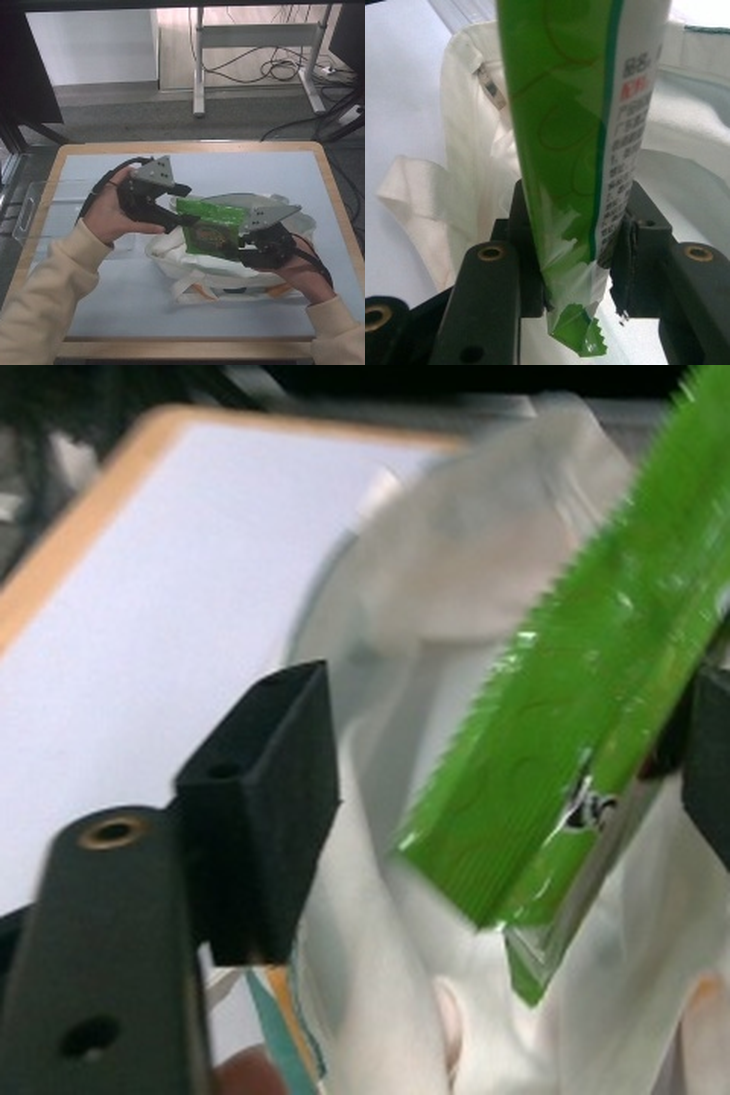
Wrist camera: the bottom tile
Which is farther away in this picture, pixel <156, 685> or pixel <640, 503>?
pixel <156, 685>
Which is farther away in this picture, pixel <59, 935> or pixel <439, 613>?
pixel <439, 613>
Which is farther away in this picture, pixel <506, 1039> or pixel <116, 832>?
pixel <506, 1039>
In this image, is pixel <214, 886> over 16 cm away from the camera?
no
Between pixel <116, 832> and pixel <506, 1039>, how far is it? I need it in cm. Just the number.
19.9
